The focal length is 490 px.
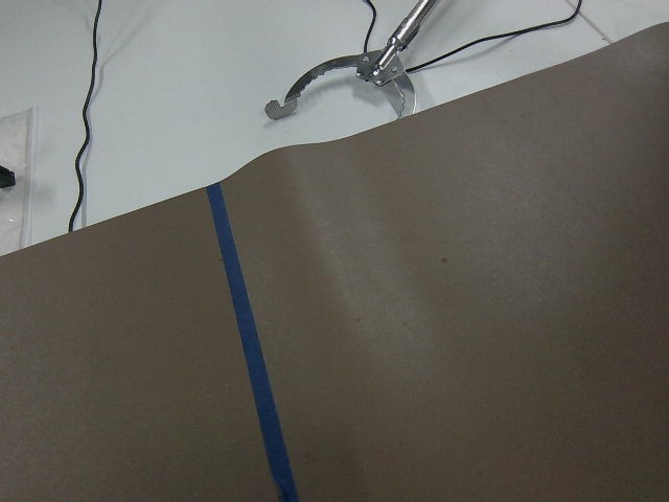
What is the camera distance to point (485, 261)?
28.1cm

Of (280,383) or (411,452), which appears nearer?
(411,452)

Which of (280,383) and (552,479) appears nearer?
(552,479)

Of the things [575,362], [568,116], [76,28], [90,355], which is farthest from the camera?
[76,28]

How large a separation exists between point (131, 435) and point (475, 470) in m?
0.18

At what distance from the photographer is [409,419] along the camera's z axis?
0.24 metres

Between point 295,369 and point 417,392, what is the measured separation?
66mm

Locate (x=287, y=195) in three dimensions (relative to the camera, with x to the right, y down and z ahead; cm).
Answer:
(-3.1, -3.9, 32.3)

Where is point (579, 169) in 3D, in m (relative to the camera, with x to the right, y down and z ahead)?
(0.152, -0.052, 0.302)

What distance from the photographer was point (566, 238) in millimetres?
281

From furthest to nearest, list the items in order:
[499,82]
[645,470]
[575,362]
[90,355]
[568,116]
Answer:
[499,82] > [568,116] > [90,355] > [575,362] > [645,470]

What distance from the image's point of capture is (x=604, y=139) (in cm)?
31.1

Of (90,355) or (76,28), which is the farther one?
(76,28)

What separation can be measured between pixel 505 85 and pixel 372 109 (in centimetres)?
17.7

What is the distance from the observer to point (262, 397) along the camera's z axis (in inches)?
10.23

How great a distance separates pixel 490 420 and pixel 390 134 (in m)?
0.20

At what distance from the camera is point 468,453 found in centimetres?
23.2

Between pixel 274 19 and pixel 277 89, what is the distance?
127 millimetres

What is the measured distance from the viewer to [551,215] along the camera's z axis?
0.950ft

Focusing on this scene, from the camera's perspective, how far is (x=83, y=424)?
0.27 meters

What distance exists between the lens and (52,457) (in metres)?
0.26

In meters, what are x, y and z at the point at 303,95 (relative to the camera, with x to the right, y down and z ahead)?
(-0.034, -0.170, 0.523)

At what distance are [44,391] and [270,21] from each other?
0.49 metres
